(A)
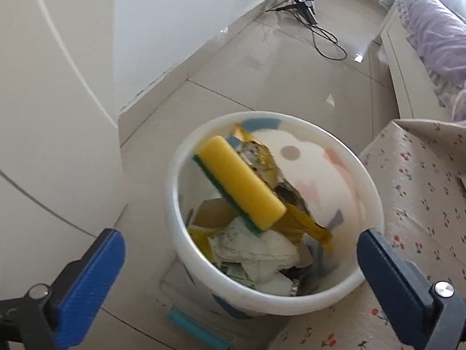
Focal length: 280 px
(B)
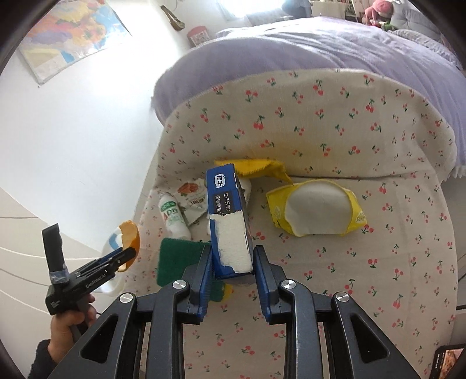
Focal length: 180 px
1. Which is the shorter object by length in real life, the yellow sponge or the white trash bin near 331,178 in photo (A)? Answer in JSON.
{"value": "yellow sponge"}
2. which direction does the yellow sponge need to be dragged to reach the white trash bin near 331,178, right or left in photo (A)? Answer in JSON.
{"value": "right"}
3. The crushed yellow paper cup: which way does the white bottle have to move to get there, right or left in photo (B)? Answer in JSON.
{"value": "right"}
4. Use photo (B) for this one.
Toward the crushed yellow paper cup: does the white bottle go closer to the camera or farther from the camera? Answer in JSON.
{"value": "closer"}
